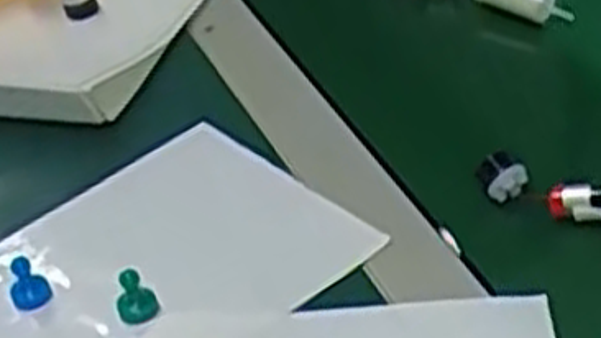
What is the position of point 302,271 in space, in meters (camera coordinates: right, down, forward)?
(0.001, 0.048, 0.554)

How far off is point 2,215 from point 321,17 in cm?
25.8

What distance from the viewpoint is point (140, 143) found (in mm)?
667

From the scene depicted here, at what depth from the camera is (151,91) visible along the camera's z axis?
0.709 meters

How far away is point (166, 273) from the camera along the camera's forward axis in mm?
572

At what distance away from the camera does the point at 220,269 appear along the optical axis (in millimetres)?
567

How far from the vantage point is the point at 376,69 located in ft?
2.536

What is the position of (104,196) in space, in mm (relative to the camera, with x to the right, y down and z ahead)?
(-105, 15, 643)

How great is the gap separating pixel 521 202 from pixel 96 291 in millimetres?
212

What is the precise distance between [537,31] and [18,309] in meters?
0.369

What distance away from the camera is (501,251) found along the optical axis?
591 mm

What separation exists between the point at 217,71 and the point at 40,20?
5.45 inches

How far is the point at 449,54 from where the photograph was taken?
76.3 cm

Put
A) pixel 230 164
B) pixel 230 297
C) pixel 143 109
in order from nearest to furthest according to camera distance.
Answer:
pixel 230 297, pixel 230 164, pixel 143 109

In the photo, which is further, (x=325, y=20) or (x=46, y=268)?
(x=325, y=20)

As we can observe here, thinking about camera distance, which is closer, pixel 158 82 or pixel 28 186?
pixel 28 186

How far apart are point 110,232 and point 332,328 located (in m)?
0.146

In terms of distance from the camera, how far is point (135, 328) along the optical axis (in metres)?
0.547

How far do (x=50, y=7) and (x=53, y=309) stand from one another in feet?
0.979

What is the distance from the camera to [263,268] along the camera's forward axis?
1.841 feet

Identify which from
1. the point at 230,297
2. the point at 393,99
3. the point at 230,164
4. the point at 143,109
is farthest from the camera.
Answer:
the point at 393,99

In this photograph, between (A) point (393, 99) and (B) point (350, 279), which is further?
(A) point (393, 99)

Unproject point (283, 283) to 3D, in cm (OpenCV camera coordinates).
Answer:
(-0.8, 5.3, 55.2)
